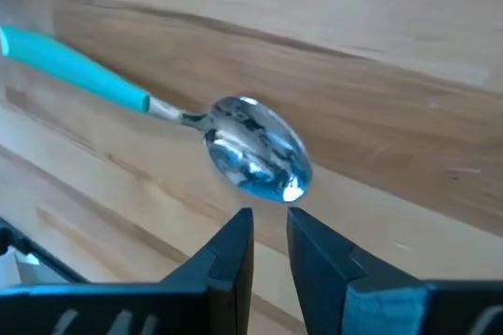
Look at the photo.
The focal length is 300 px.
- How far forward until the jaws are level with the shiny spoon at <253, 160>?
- 0.022m
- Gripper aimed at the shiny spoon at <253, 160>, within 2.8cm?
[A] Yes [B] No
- [A]
